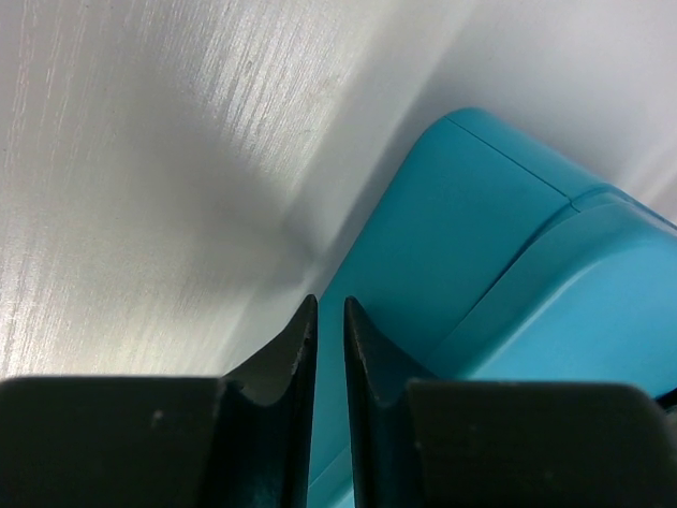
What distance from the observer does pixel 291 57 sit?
0.332 feet

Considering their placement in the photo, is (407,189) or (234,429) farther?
(407,189)

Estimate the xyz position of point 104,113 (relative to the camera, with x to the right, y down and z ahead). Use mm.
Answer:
(-50, -30, 89)

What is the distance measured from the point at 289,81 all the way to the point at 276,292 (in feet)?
0.245

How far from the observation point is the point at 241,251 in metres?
0.132

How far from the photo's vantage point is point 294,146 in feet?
0.386

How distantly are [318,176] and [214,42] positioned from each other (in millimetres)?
49

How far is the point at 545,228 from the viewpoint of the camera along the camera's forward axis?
0.114 m

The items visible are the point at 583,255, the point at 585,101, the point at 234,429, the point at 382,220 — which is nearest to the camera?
the point at 234,429

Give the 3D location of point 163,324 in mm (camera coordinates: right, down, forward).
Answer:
(-56, 23, 135)

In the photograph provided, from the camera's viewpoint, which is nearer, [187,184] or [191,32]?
[191,32]

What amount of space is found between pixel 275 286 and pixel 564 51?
0.433 feet

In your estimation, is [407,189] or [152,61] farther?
[407,189]

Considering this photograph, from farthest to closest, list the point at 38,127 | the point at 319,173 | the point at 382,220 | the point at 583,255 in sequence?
the point at 382,220 → the point at 319,173 → the point at 583,255 → the point at 38,127

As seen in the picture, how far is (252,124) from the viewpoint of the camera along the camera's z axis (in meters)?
0.107

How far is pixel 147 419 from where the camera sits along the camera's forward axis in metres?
0.032

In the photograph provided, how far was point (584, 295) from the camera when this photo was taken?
113mm

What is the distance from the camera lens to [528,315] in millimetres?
111

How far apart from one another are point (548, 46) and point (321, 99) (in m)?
0.087

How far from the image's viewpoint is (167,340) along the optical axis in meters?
0.140

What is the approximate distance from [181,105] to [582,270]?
10.5 centimetres

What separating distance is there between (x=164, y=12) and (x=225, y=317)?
0.095 meters

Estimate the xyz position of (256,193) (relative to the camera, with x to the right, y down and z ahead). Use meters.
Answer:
(-0.023, -0.017, 0.121)
